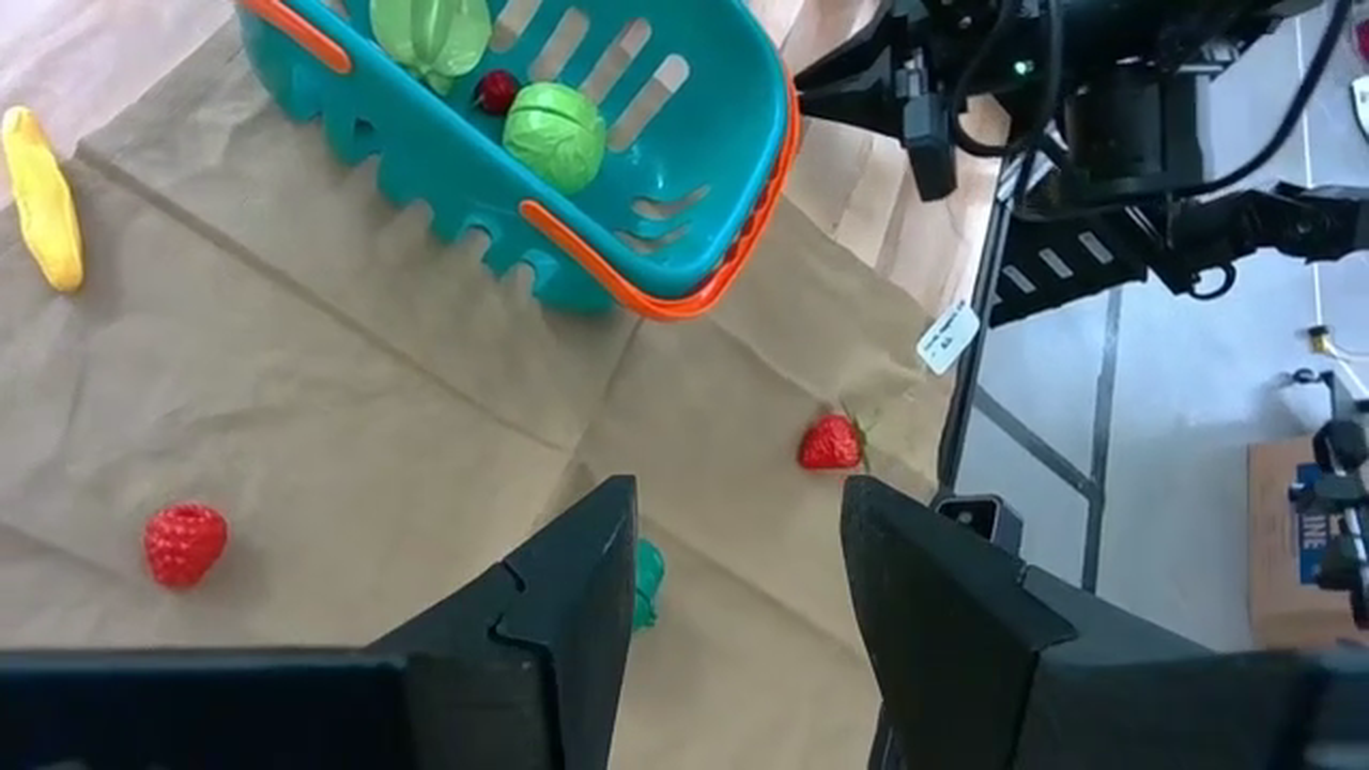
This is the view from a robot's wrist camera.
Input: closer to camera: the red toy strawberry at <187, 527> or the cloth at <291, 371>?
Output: the red toy strawberry
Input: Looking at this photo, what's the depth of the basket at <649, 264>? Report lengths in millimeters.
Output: 260 mm
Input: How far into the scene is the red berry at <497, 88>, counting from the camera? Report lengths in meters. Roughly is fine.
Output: 0.34 m
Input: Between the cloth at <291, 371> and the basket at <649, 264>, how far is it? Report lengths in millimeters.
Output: 148 mm
